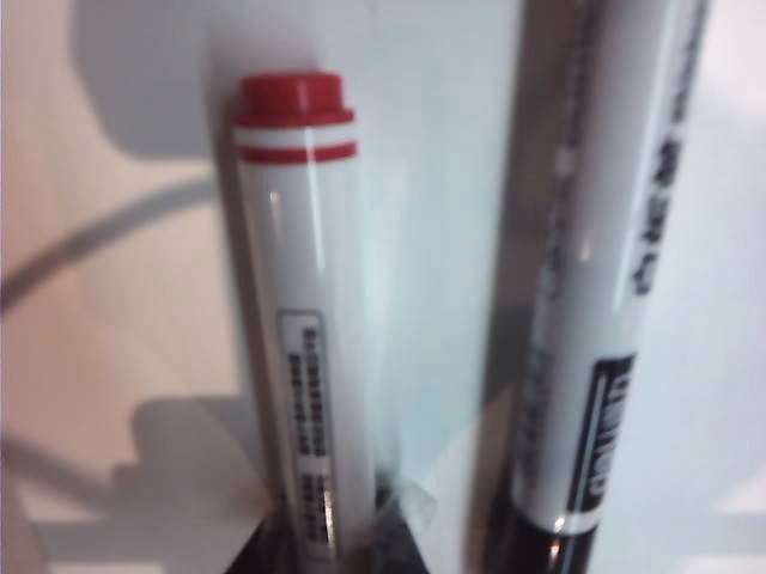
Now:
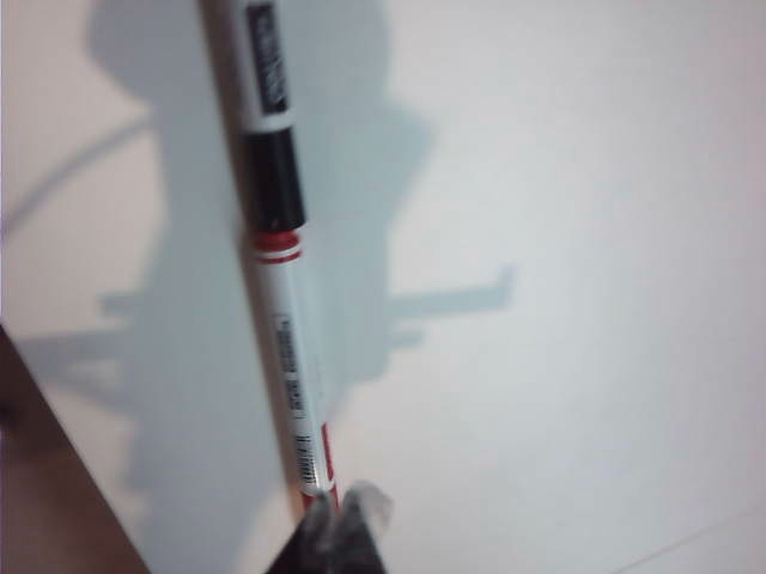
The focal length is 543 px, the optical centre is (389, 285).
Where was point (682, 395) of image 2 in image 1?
out of view
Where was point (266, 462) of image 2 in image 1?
out of view
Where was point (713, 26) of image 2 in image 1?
out of view
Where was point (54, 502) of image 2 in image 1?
out of view
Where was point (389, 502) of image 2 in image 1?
out of view
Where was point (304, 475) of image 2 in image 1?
out of view
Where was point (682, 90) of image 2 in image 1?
out of view
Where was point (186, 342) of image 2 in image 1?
out of view
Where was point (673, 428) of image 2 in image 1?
out of view
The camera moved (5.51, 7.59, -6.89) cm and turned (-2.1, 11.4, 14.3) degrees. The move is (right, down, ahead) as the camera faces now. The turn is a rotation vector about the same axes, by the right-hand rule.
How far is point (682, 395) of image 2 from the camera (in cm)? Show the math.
Same point in image 1: out of view, so can't triangulate
Depth by eye ≈ 28.8 cm
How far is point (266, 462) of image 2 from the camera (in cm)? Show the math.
Same point in image 1: out of view, so can't triangulate
Depth by eye ≈ 22.8 cm
